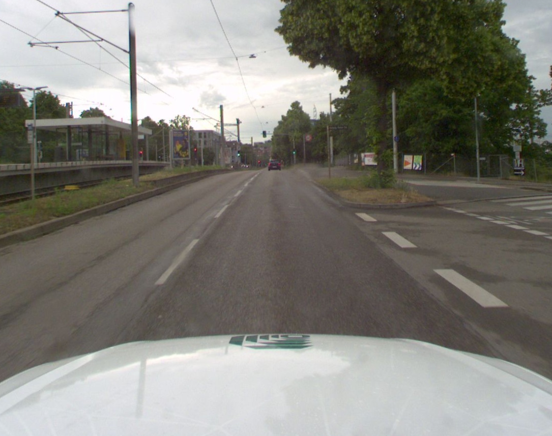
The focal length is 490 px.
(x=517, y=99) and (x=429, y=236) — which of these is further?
(x=517, y=99)

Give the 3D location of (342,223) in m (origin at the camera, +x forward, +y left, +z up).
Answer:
(10.20, -1.35, -0.08)

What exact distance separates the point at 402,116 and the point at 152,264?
32221mm

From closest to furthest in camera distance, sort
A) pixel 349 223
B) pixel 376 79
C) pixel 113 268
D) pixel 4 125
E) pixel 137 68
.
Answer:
pixel 113 268 < pixel 349 223 < pixel 376 79 < pixel 137 68 < pixel 4 125

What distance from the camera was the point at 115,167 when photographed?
32.9 metres

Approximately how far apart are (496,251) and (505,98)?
106 ft

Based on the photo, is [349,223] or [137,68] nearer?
[349,223]

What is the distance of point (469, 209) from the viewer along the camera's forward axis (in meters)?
12.7

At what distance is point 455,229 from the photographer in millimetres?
9356

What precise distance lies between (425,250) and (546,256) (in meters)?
1.58

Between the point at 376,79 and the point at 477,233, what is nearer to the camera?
the point at 477,233

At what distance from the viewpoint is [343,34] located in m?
14.4

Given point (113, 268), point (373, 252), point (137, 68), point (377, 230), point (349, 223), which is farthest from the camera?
point (137, 68)

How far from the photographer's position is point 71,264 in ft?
22.9

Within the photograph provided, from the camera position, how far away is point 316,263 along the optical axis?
22.2 feet

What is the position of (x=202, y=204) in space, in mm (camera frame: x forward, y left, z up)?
(14889, 2201, 433)

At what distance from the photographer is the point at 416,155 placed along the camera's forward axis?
35.8m

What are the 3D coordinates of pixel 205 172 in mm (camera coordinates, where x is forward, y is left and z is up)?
(35443, 5131, 3272)

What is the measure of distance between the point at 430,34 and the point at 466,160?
23.8 meters

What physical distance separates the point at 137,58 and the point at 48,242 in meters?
12.4

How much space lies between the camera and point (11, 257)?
7.67m

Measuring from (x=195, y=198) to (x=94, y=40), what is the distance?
1134 cm

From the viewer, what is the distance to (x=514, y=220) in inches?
425
